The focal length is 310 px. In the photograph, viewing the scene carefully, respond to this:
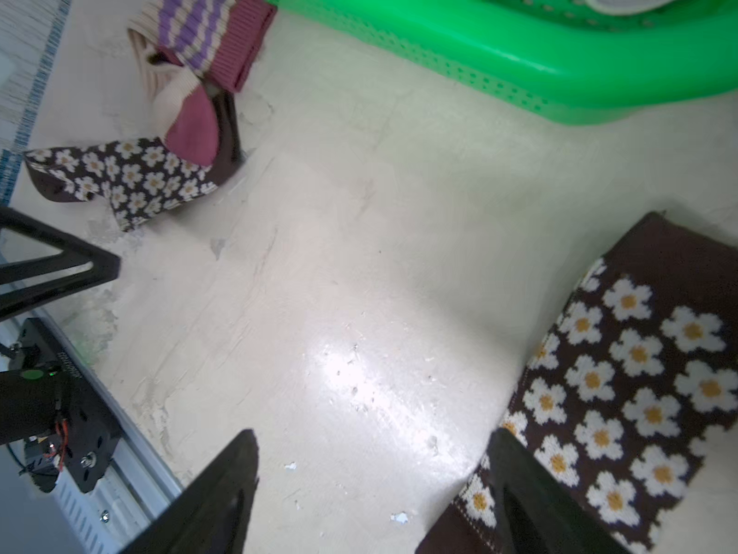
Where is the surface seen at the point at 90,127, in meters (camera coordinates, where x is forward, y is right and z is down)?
(0.353, -0.314, -0.157)

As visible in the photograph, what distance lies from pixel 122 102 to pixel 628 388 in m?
0.482

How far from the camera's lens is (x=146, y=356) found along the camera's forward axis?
290 millimetres

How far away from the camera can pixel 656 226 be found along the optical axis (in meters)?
0.133

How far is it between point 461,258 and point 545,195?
54 mm

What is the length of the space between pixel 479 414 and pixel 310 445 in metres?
0.117

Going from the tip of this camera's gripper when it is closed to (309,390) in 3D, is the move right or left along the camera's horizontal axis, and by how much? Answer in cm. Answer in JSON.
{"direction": "left", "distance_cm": 4.3}

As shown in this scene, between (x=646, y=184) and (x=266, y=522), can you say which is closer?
(x=646, y=184)

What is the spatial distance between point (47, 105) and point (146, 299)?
0.314 m

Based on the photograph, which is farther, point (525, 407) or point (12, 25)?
point (12, 25)

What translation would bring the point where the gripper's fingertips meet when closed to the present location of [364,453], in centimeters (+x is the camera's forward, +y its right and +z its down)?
(10.4, -0.5, 5.5)

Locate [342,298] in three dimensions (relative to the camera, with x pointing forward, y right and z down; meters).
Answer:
(0.212, -0.018, 0.014)

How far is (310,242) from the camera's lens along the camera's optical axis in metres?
0.225

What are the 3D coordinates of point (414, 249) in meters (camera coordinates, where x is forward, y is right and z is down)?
(0.194, 0.028, -0.016)

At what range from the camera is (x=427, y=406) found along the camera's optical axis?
185mm

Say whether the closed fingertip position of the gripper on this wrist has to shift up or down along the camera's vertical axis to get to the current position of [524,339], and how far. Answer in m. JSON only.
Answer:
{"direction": "up", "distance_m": 0.019}

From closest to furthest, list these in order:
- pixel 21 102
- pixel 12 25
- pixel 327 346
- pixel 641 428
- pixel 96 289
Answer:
pixel 641 428 → pixel 327 346 → pixel 96 289 → pixel 12 25 → pixel 21 102

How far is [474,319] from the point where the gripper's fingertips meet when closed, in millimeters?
105

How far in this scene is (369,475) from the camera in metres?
0.198

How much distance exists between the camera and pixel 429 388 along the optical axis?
0.186 meters

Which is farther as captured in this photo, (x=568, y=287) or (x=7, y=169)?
(x=7, y=169)

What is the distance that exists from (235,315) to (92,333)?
0.654 ft

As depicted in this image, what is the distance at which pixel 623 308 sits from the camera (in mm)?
148

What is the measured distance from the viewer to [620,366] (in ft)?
0.488

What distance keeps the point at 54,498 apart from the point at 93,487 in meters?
0.074

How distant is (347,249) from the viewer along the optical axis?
8.39 inches

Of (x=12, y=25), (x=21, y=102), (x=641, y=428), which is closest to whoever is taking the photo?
(x=641, y=428)
